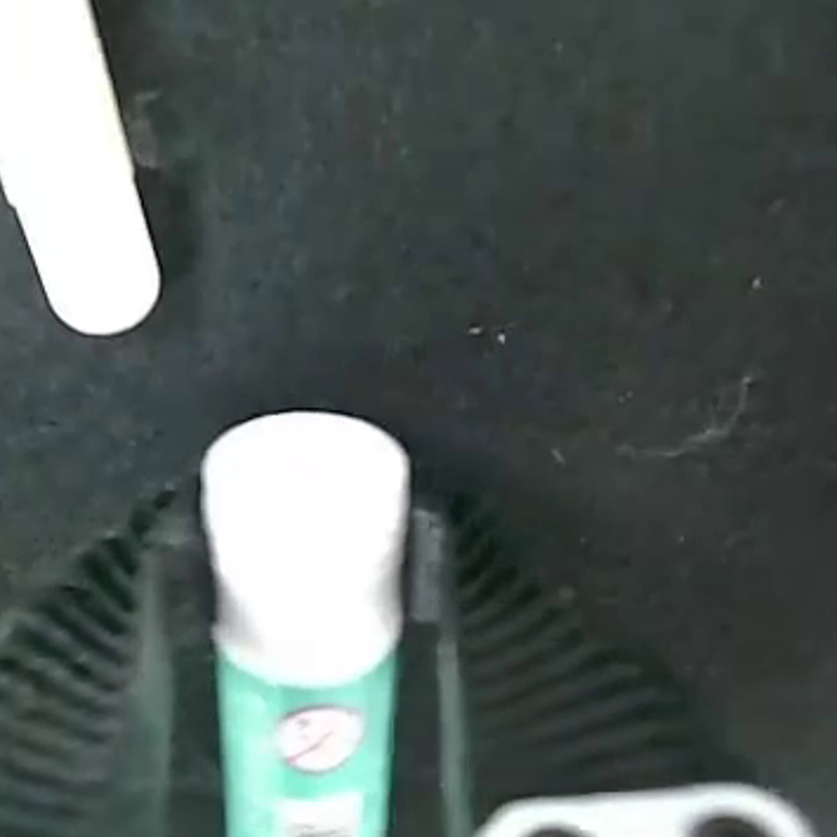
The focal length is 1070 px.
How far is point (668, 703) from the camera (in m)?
0.093
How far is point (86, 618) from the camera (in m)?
0.105
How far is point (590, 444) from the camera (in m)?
0.125
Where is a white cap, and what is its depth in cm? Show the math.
Position in the image: (302, 489)
Opposite edges: (306, 413), (306, 682)
Size in pixels = 682 - 413 = 269 px
True size ≈ 3.0 cm
Depth = focal length × true size / size in pixels = 1070 × 3.0 / 269 = 11.9 cm
